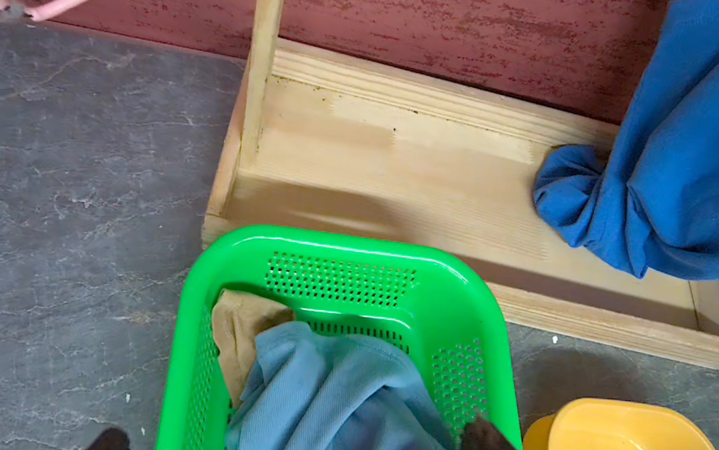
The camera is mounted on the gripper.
Camera-to-spot at (62, 115) range? A rough figure will do.

About 48 centimeters.

Can you tell how far the spot at (108, 404) is from the camera? A rough figure will do.

About 40 centimeters.

Give me the depth of the spot at (395, 210). A rough figure will do.

About 55 centimeters.

Please tell me the depth of the spot at (690, 96) as seen from the camera. A rough figure will do.

About 44 centimeters.

Work out how far the spot at (29, 282) is from the camera's viewpoint. A rough figure will do.

About 41 centimeters.

Based on this photo, what's the distance between the spot at (29, 282) and the spot at (237, 63)? A rough figure will do.

About 32 centimeters.

